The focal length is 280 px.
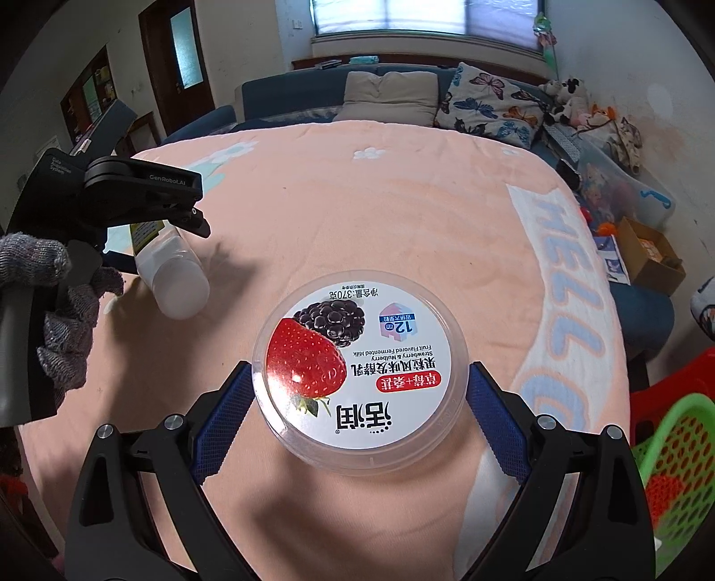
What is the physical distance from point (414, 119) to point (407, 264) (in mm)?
1502

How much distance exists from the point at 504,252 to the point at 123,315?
34.0cm

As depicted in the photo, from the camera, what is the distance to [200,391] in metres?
0.139

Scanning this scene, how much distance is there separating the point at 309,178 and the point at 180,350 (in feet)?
0.746

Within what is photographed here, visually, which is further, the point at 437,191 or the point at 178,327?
the point at 437,191

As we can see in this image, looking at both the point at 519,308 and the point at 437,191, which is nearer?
the point at 519,308

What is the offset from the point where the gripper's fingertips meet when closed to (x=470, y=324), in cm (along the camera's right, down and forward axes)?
(6.7, -1.4, 3.2)

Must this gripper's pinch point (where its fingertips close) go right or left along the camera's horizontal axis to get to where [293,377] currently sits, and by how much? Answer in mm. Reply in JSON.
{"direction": "left", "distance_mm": 26}

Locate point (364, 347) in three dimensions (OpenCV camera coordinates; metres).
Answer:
(0.002, 0.023, 0.105)

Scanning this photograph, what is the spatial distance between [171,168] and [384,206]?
0.183 m

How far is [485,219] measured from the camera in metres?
0.230

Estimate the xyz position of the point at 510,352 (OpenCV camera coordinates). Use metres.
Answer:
(0.091, 0.039, 0.146)

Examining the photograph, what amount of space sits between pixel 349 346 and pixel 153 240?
16.4cm

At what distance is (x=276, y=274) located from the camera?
199mm

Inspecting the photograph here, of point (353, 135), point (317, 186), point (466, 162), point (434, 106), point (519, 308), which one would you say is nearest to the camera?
point (519, 308)

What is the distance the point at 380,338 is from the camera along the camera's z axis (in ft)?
0.352

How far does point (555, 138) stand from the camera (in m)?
1.050

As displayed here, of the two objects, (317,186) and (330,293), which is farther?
(317,186)

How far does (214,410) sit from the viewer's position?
74mm

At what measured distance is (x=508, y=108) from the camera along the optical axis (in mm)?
1146

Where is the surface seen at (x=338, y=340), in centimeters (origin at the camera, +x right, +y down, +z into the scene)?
(-0.9, 2.1, 10.8)

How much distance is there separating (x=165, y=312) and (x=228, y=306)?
0.154 feet

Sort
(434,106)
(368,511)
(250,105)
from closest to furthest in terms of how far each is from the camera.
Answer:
(368,511)
(434,106)
(250,105)

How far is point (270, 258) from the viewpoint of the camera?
21.1cm

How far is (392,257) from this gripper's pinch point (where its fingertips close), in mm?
97

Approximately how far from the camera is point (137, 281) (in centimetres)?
20.9

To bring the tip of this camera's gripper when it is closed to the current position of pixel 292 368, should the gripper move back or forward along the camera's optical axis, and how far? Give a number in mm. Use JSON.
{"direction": "back", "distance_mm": 28}
